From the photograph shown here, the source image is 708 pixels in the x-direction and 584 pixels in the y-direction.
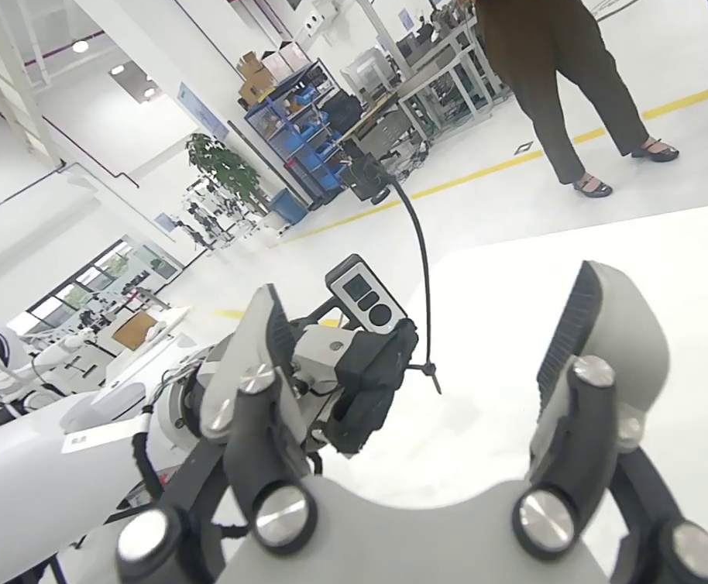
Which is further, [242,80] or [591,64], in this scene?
[242,80]

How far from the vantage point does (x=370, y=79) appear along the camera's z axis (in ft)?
12.702

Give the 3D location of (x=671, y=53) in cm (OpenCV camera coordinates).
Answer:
(191.9, -144.9, 169.5)

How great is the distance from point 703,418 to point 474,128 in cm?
365.2

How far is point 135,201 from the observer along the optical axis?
20.263ft

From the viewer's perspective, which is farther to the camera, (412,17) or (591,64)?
(412,17)

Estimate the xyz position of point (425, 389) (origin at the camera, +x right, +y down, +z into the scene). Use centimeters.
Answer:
(9.1, 11.8, 41.6)

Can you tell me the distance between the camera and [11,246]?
560.7 centimetres

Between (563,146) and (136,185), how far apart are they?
21.236ft

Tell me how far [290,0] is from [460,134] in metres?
4.192

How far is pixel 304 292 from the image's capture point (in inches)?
123.84

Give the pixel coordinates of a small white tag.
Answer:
(82,439)

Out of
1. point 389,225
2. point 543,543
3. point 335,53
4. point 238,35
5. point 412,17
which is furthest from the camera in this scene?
point 335,53

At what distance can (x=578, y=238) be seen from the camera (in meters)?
0.397

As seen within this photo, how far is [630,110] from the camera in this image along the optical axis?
1213 mm

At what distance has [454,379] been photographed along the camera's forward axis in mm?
395

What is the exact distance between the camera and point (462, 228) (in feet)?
6.779

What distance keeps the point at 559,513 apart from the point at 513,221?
6.373 feet
